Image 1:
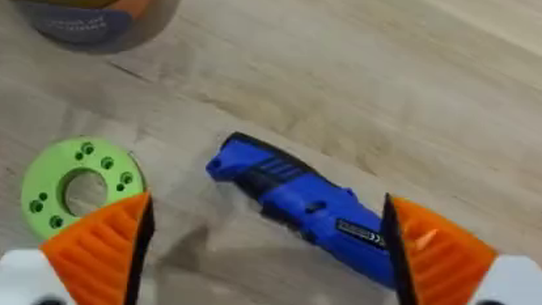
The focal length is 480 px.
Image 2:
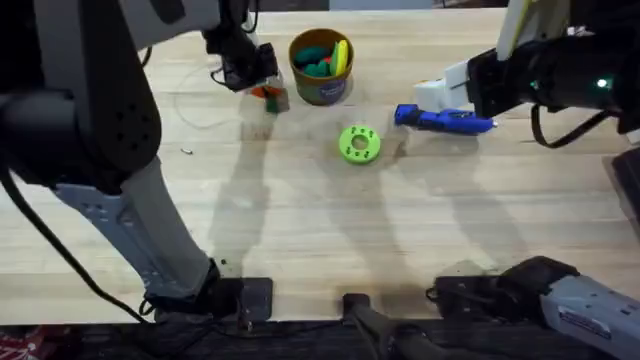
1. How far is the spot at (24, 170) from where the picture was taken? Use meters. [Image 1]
0.377
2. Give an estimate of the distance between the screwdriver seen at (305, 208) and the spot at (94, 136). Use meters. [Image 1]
0.182
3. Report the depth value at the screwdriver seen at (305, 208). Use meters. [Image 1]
0.371
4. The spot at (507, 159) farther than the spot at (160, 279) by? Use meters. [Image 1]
0.077
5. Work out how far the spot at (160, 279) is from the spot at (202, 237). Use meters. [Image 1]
0.047
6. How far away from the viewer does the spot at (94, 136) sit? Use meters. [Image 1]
0.393
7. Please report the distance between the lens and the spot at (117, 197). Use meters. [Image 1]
0.365
